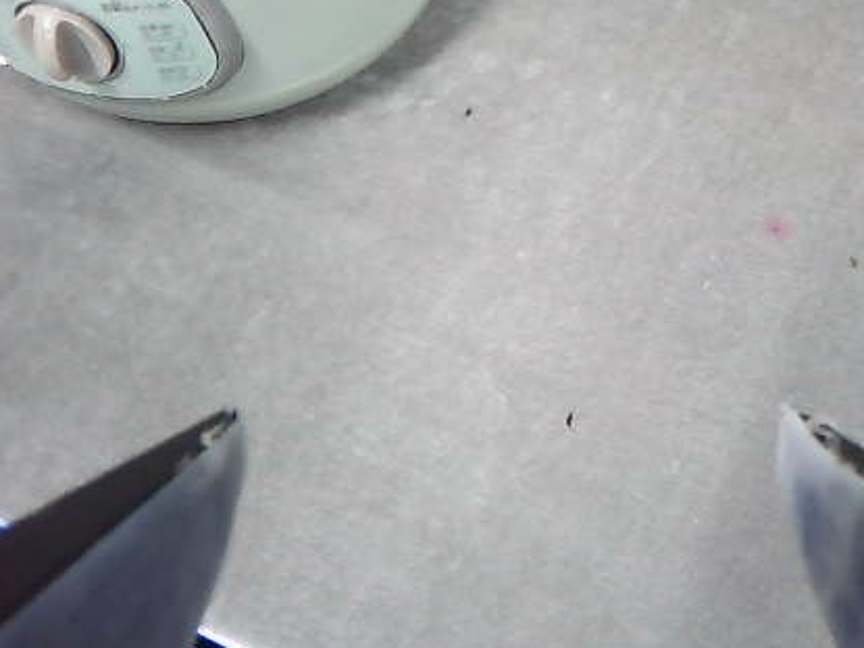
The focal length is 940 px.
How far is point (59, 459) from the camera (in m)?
0.381
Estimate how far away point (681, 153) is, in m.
0.447
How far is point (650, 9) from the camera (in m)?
0.488
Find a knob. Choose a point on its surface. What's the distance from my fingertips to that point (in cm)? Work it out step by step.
Where the fingertips would meet: at (538, 478), depth ≈ 12.3 cm
Knob: at (71, 48), depth ≈ 36.7 cm
Forward = object depth - fingertip depth = 36.7 - 12.3 = 24.4 cm
Right of the fingertips ≈ -18.0 cm
Down from the fingertips ≈ -10.9 cm
Total distance = sqrt(forward^2 + right^2 + down^2) = sqrt(24.4^2 + (-18.0)^2 + (-10.9)^2) = 32.2 cm
